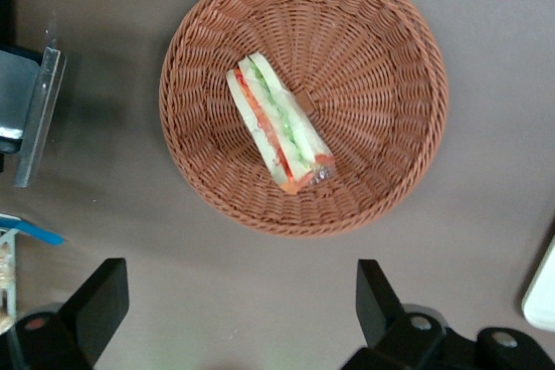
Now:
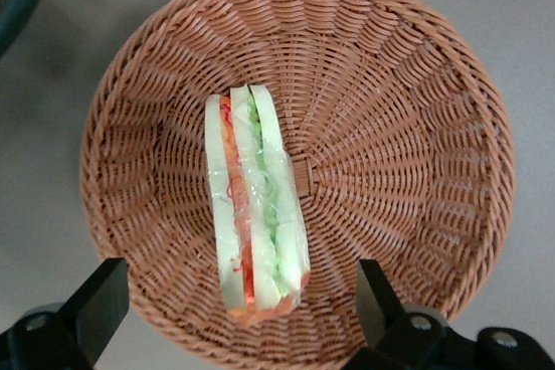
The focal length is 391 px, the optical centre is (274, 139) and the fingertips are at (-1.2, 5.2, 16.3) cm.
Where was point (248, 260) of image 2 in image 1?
[283, 157]
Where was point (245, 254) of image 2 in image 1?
[280, 155]
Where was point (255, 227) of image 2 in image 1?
[280, 138]
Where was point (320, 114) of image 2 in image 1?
[301, 56]
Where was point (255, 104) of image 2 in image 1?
[256, 66]
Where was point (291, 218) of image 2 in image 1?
[299, 126]
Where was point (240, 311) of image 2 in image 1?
[287, 184]
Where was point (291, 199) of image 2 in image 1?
[296, 115]
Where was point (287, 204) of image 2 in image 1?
[294, 118]
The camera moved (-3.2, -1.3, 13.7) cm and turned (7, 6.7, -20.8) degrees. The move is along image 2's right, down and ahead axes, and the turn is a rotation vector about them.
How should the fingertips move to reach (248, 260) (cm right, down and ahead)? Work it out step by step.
In image 1: (283, 157)
Lens distortion: small
With the camera's turn undone = (283, 157) rotated by (-7, -6.7, 20.8) degrees = (222, 198)
Shift in y = 198 - 260 = -62 px
Pixels from centre = 198 - 139 = 59 px
Depth = (focal length * move down - pixels from centre * move ahead) / shift = (391 * (-1.3) - 59 * 13.7) / (-62) = (-508.3 - 808.3) / (-62) = -1316.6 / (-62) = 21.2 cm
Right of the camera = (x - centre x) * depth / focal length = (248 - 274) * 21.2 / 391 = -1.4 cm
Down from the camera = (y - centre y) * depth / focal length = (260 - 139) * 21.2 / 391 = 6.6 cm
From the fingertips = (right, down, depth) - fingertips = (-1.4, 6.6, 21.2) - (-1.2, 5.2, 16.3) = (-0.2, 1.4, 4.9) cm
Between the fingers? no
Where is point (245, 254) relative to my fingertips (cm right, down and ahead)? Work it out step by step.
In image 1: (280, 155)
Lens distortion: small
With the camera's turn undone = (280, 155) rotated by (-7, -6.7, 20.8) degrees = (220, 195)
Shift in y = 195 - 254 = -59 px
Pixels from centre = 195 - 139 = 56 px
Depth = (focal length * move down - pixels from centre * move ahead) / shift = (391 * (-1.3) - 56 * 13.7) / (-59) = (-508.3 - 767.2) / (-59) = -1275.5 / (-59) = 21.6 cm
Right of the camera = (x - centre x) * depth / focal length = (245 - 274) * 21.6 / 391 = -1.6 cm
Down from the camera = (y - centre y) * depth / focal length = (254 - 139) * 21.6 / 391 = 6.4 cm
From the fingertips = (right, down, depth) - fingertips = (-1.6, 6.4, 21.6) - (-1.2, 5.2, 16.3) = (-0.4, 1.2, 5.3) cm
Between the fingers? no
